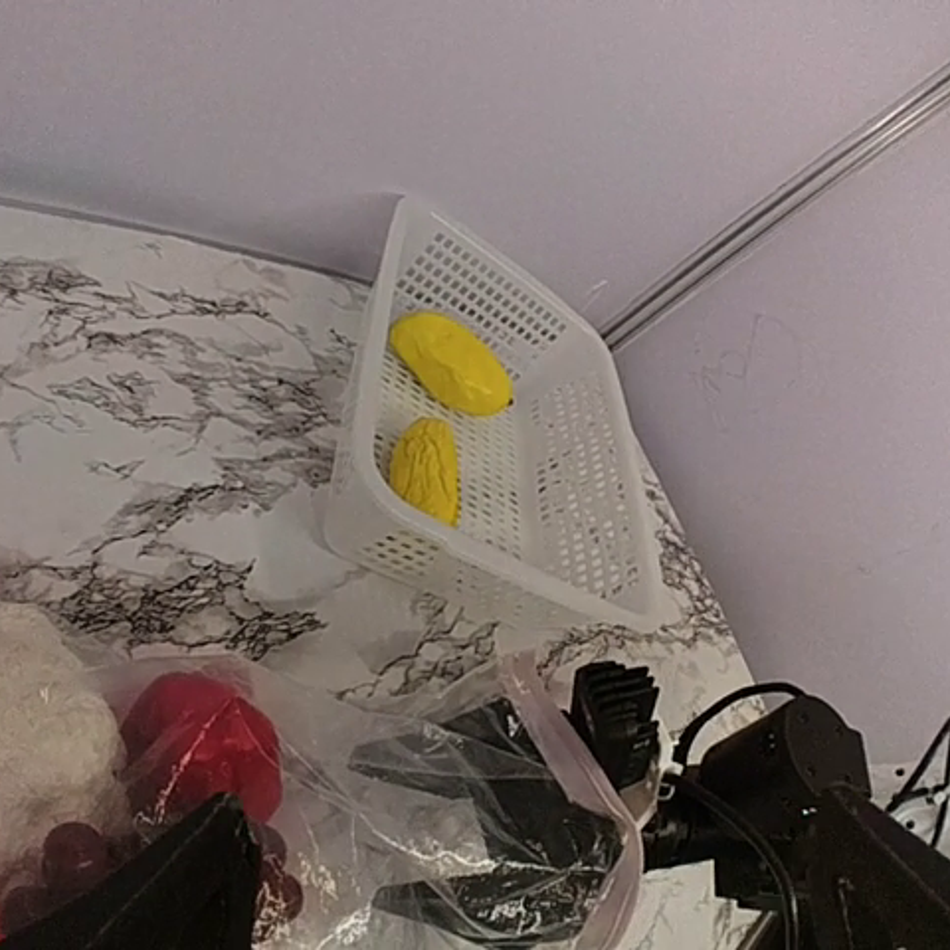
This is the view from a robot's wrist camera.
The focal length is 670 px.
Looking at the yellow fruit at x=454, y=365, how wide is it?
That'd be about 6.4 centimeters.

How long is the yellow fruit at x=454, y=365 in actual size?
It's about 11.5 centimeters long.

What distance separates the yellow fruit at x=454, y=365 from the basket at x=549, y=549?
It's about 17.6 centimeters.

